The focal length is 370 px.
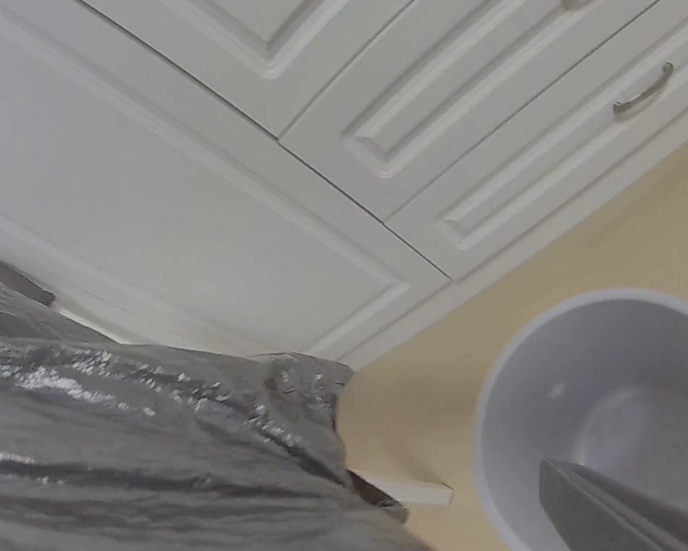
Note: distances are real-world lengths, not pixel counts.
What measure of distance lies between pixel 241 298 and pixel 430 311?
1.096 feet

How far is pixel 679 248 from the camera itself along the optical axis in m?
0.418

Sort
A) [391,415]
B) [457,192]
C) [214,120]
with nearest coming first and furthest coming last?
1. [214,120]
2. [457,192]
3. [391,415]

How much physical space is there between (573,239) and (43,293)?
2.826 ft

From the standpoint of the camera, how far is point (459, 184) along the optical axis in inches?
19.09

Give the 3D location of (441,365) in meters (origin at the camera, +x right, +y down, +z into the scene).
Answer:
(0.175, 0.162, 0.654)

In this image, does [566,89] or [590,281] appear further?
[590,281]

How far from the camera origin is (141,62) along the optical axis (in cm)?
33.6

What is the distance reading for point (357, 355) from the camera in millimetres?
749

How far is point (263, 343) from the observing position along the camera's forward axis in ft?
2.254

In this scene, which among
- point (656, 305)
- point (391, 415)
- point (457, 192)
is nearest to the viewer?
point (656, 305)

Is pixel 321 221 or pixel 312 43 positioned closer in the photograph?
pixel 312 43

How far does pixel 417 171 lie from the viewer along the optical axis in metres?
0.466

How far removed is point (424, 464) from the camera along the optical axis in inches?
22.80

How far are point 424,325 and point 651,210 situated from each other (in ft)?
1.445

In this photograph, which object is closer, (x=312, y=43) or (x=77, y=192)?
(x=312, y=43)

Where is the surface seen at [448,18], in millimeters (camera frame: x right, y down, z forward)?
(106, -266, 336)

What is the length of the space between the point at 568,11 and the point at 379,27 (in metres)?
0.218

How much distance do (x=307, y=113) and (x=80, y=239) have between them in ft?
1.216

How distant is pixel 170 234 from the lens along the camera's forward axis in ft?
1.621

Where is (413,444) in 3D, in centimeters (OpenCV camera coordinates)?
(12.1, 29.4, 61.5)

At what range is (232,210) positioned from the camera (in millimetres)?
479

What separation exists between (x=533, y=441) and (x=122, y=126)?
0.566 metres
